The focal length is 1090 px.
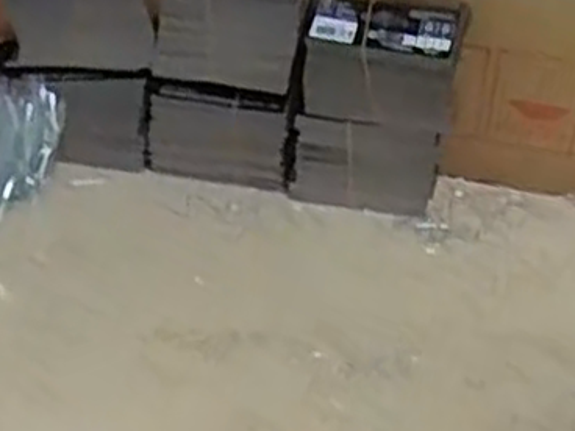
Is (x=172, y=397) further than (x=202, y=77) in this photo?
No

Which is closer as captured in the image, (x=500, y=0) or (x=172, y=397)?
(x=172, y=397)

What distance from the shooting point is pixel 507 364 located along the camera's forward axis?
62.6 cm

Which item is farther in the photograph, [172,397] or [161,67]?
[161,67]

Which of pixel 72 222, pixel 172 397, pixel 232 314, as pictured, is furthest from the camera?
pixel 72 222

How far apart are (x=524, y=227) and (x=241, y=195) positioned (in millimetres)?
205

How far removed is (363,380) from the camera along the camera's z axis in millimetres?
610

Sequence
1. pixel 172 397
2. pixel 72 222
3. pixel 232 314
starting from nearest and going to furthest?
pixel 172 397
pixel 232 314
pixel 72 222

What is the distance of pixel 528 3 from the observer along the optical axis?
77.4cm

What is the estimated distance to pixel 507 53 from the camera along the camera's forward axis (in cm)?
80.5

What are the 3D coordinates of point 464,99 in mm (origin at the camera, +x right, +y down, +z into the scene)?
(134, -88, 826)

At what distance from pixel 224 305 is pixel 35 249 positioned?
0.133 m

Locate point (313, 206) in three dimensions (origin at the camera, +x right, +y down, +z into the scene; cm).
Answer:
(1.9, -0.6, 80.7)

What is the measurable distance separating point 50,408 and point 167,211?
0.224m

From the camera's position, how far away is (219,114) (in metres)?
0.787

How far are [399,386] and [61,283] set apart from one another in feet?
0.702

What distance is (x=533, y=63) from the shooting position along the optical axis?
2.646 feet

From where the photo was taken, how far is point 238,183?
0.805 metres

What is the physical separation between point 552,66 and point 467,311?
0.230 meters

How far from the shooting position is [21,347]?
23.63 inches

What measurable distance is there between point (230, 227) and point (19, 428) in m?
0.248

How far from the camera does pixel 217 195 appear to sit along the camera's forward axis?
2.602 feet

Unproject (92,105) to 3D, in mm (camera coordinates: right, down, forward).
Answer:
(-144, -82, 804)
